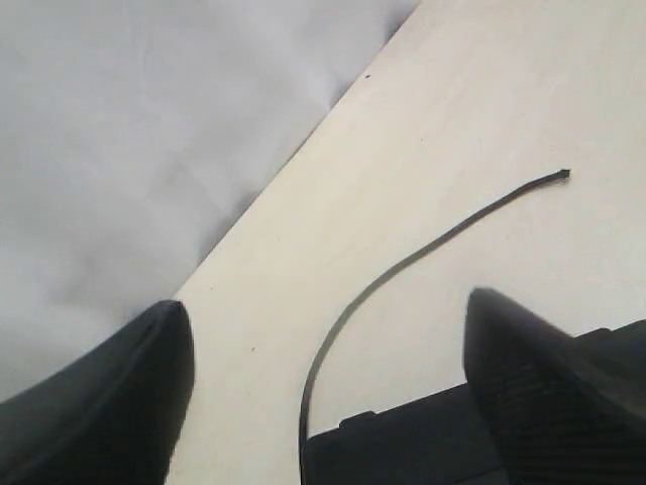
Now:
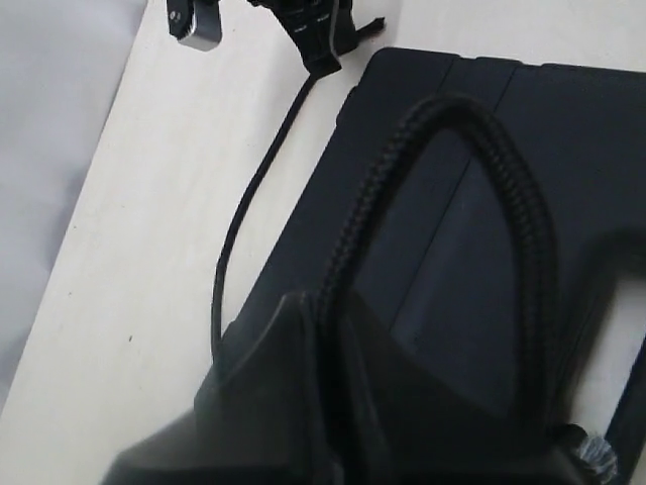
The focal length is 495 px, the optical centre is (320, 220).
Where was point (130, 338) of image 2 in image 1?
[253, 349]
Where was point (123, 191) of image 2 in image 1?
[283, 226]
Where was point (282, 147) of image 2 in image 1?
[434, 251]
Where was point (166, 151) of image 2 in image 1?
[330, 209]
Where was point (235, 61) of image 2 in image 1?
[414, 163]
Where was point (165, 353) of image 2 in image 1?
[279, 374]
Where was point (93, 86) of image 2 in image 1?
[289, 134]
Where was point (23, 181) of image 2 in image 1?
[215, 188]
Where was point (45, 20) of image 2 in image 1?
[282, 76]
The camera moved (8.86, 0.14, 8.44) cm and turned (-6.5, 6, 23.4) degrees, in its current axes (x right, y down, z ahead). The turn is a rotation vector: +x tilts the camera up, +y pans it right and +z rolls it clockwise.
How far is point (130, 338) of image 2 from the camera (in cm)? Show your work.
Match in image 1: (253, 349)
Lens distortion: small
Corrected for the turn = (253, 349) rotated by (6.5, -6, -23.4) degrees = (248, 319)
Disparity in x = 248 - 130 = 118 px
Pixels from centre = 248 - 320 = -72 px
Depth = (focal length * move right - pixels from centre * move ahead) / disparity = (495 * 8.86 - (-72) * 8.44) / 118 = (4385.7 - (-607.68)) / 118 = 4993.38 / 118 = 42.3 cm
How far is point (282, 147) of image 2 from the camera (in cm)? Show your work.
Match in image 1: (434, 251)
Lens distortion: small
Corrected for the turn = (434, 251) rotated by (6.5, -6, -23.4) degrees = (374, 159)
Disparity in x = 374 - 282 = 92 px
Pixels from centre = 374 - 320 = 54 px
Depth = (focal length * move right - pixels from centre * move ahead) / disparity = (495 * 8.86 - 54 * 8.44) / 92 = (4385.7 - 455.76) / 92 = 3929.94 / 92 = 42.7 cm
